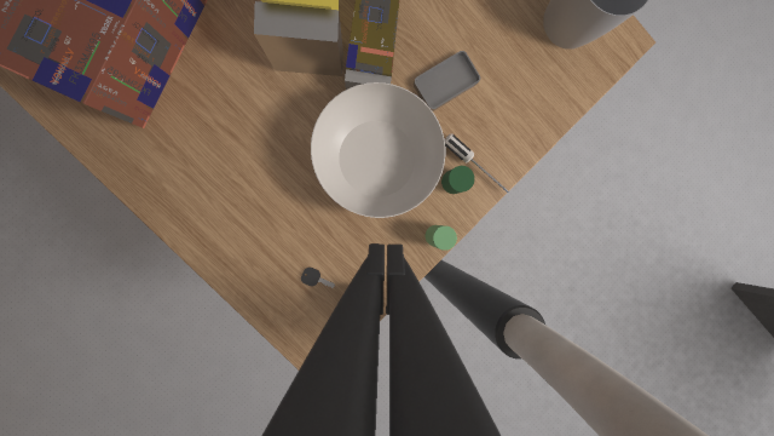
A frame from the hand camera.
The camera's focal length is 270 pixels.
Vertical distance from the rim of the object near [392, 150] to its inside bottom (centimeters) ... 5.7 cm
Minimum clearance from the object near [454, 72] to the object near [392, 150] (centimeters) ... 3.8 cm
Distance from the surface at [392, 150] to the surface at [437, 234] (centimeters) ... 15.3 cm
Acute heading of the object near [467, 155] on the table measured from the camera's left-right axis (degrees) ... 40°
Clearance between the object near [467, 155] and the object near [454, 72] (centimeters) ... 4.7 cm
